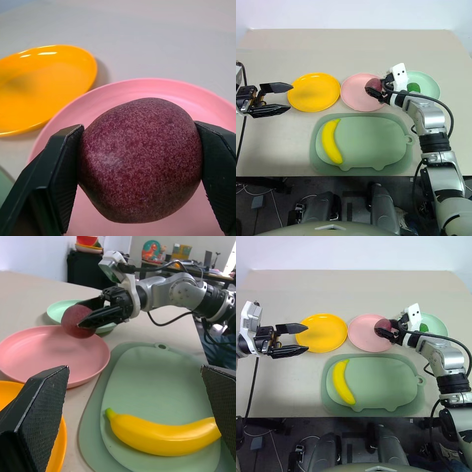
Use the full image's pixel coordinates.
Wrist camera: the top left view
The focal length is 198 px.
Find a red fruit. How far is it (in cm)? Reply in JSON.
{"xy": [140, 158], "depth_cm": 7.4}
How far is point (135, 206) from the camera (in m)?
0.073
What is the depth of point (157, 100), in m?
0.094
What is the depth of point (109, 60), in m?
0.326
